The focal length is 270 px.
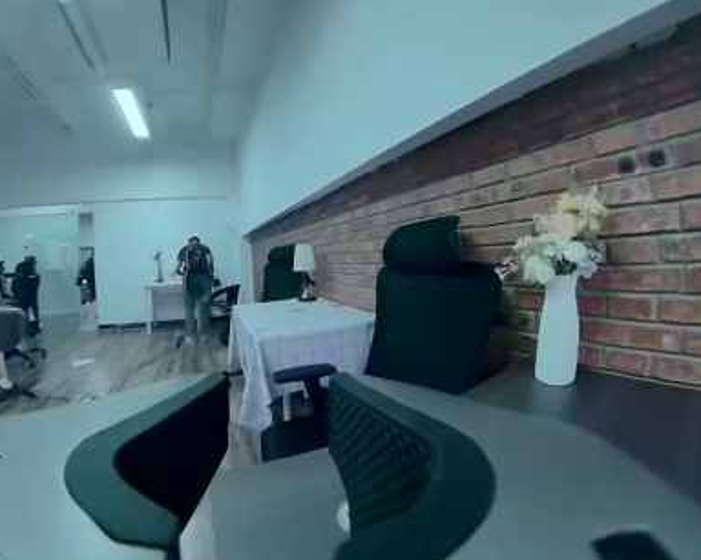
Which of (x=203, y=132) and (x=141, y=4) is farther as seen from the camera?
(x=203, y=132)

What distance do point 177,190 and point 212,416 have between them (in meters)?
4.462

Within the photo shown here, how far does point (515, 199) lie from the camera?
72.2cm

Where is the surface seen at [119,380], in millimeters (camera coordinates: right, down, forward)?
(-1913, 956, 1821)

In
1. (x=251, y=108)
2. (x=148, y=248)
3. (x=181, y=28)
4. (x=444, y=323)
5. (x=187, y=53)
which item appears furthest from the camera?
(x=148, y=248)

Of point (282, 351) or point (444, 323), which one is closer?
point (444, 323)

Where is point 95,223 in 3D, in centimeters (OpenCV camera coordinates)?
(-367.7, -73.5, 288.5)

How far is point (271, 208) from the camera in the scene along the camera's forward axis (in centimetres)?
234.7

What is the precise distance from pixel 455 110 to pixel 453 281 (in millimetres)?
480

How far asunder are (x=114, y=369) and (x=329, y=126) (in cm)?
278.9

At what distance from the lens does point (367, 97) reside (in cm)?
95.9

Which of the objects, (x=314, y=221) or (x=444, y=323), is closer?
(x=444, y=323)

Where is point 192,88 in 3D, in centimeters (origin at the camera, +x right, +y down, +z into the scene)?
(-172.3, -219.3, 232.8)

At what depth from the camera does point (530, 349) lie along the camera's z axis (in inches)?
28.95

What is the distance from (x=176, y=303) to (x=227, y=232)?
4.460 feet

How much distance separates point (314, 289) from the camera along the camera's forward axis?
6.161 feet

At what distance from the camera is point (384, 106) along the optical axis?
899 millimetres

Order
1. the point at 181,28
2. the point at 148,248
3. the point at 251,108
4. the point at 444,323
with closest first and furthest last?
the point at 444,323, the point at 181,28, the point at 251,108, the point at 148,248

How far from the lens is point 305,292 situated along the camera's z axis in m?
1.791

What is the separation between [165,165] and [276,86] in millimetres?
2726

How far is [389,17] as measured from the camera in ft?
2.435

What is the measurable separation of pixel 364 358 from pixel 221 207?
3.631 meters

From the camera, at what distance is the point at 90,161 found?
2.713 metres
